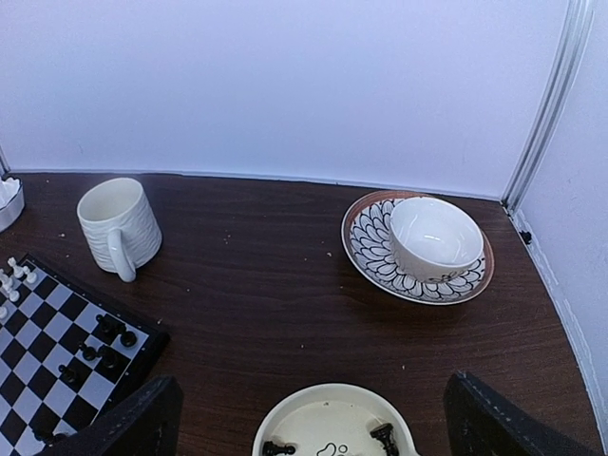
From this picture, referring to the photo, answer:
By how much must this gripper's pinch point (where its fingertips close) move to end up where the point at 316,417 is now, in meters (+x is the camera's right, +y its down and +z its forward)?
(0.006, 0.114, 0.157)

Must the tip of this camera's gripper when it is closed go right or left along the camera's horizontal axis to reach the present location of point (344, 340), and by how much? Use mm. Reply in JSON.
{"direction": "right", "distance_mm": 36}

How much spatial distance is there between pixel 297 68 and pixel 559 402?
1.858ft

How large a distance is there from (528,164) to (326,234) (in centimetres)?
41.2

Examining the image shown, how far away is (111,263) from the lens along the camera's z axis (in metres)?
0.345

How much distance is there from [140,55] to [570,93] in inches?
28.41

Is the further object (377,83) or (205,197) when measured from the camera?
(205,197)

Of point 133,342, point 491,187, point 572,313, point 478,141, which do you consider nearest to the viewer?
point 133,342

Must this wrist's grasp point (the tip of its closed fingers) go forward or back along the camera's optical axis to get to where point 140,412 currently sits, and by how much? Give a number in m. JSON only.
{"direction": "back", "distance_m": 0.024}

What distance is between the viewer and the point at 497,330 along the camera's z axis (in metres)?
0.331

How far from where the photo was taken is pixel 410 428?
249mm

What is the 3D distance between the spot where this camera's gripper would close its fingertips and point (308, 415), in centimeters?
19.1

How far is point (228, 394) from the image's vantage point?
268 mm

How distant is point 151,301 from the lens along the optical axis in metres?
0.339

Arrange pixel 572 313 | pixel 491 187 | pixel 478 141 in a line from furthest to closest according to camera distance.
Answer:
pixel 491 187, pixel 478 141, pixel 572 313

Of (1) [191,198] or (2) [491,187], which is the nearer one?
(1) [191,198]

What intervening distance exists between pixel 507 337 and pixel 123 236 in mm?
472

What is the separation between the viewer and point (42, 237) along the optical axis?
1.292 feet

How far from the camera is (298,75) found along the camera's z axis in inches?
17.80

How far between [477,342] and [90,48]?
0.724 m

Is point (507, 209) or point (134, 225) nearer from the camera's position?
point (134, 225)

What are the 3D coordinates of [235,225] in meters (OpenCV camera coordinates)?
(-0.103, 0.001, 0.445)

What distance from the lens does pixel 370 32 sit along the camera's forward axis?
0.404 m

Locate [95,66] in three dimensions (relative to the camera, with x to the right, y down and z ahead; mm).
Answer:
(-371, -277, 428)

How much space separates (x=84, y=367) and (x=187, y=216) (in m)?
0.263

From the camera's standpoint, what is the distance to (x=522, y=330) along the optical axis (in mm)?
329

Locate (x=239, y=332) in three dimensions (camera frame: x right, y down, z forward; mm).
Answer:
(-72, 113, 321)
